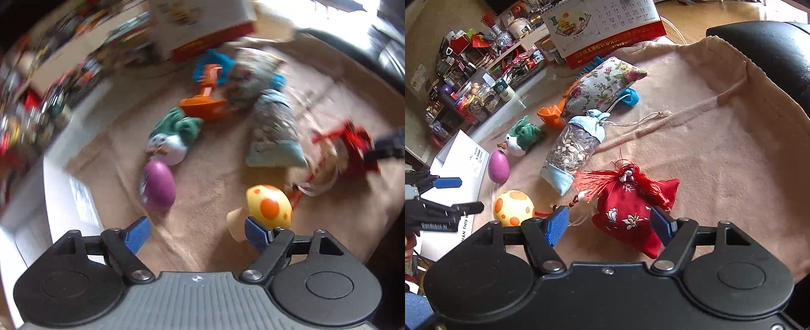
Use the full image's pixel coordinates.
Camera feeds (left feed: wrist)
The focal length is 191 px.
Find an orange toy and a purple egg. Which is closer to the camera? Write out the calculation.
Orange toy: pixel (204, 99), depth ≈ 28.5 cm
Purple egg: pixel (158, 189), depth ≈ 22.0 cm
Depths: 22.0 < 28.5
Answer: purple egg
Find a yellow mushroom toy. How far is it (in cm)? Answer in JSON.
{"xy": [268, 205], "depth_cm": 17.0}
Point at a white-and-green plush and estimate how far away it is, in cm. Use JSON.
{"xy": [172, 137], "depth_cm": 24.4}
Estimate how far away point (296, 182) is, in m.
0.230
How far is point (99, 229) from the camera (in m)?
0.236
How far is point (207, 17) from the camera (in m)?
0.300
